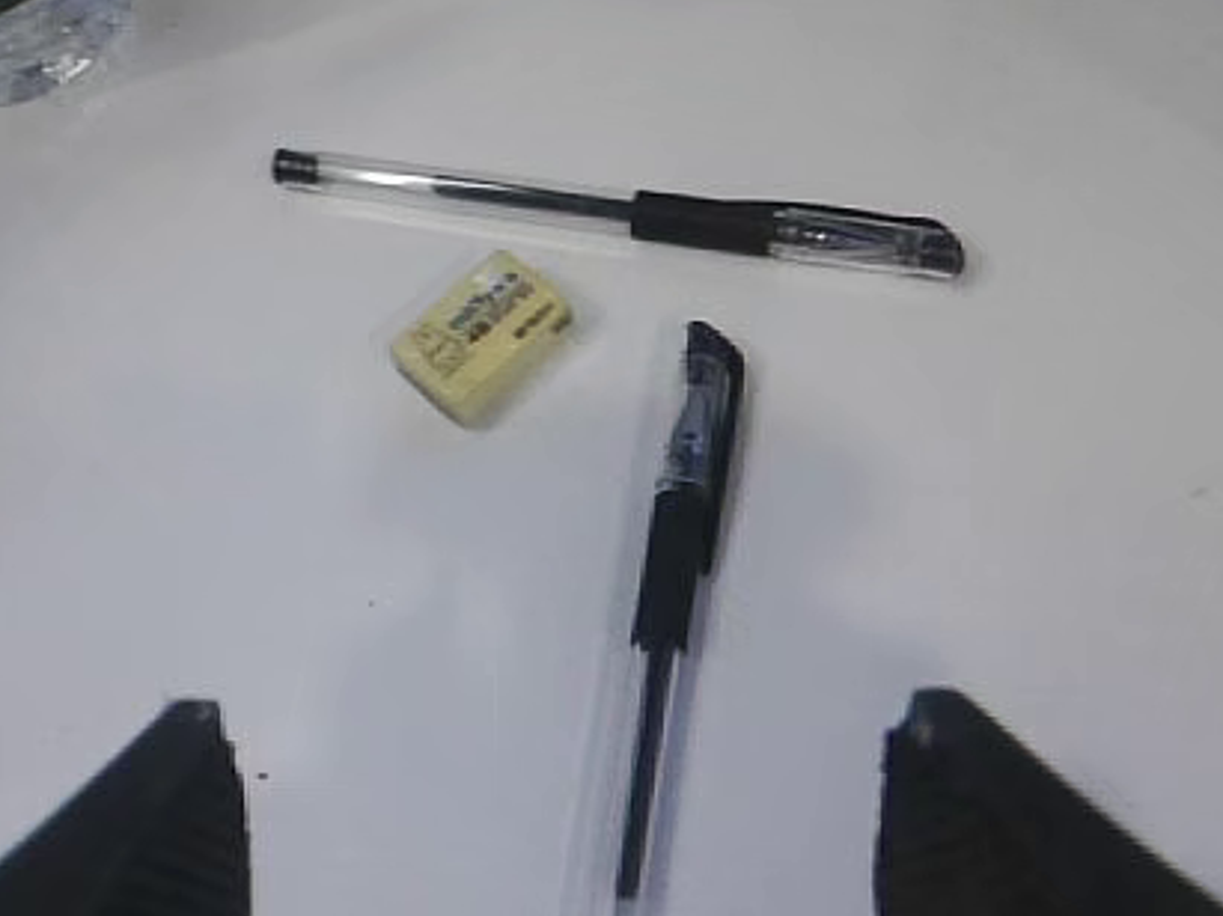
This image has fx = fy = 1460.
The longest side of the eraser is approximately 3.5 centimetres.
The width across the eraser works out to 2.4 centimetres.
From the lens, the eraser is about 29.2 centimetres away.
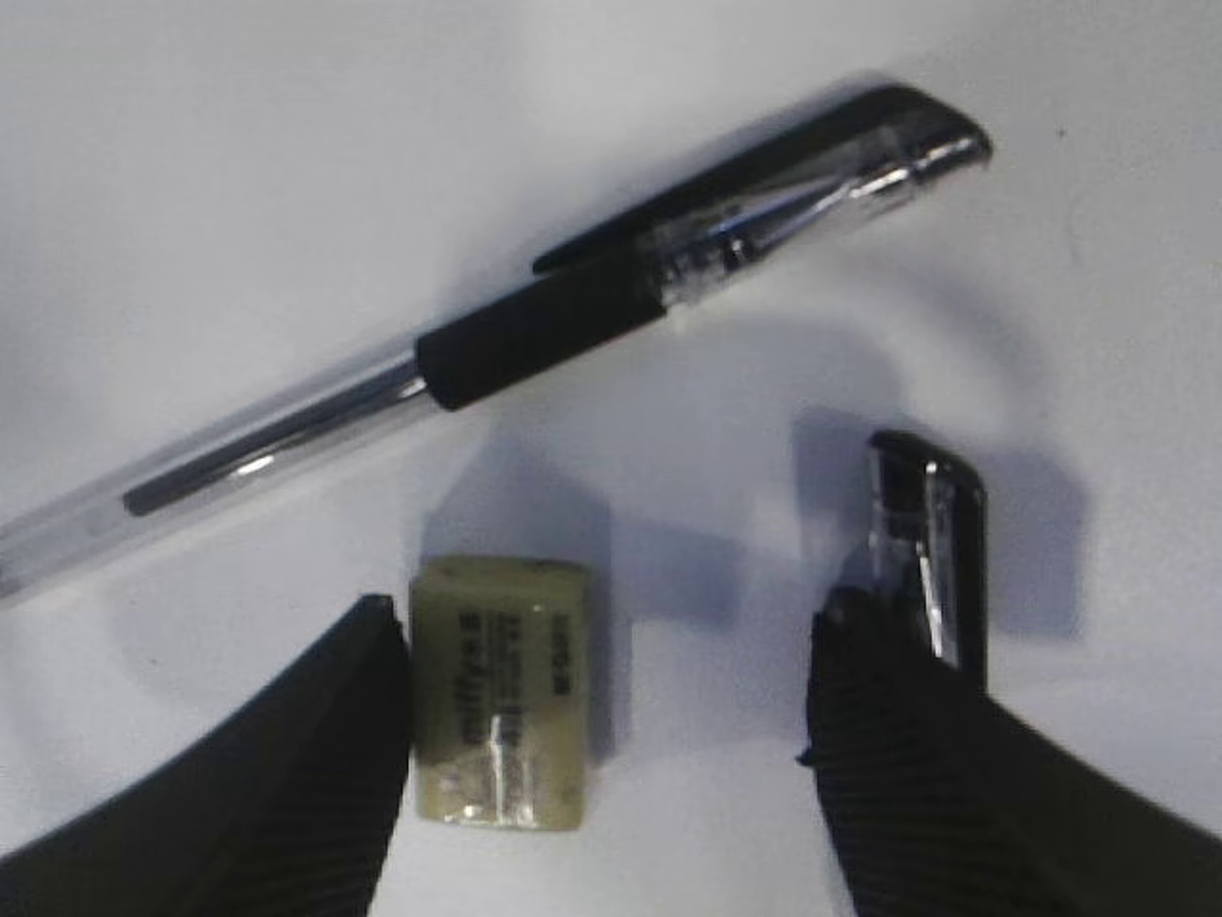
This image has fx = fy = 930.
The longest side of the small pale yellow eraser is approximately 3.4 centimetres.
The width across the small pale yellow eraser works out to 2.2 centimetres.
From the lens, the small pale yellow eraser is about 11.7 centimetres away.
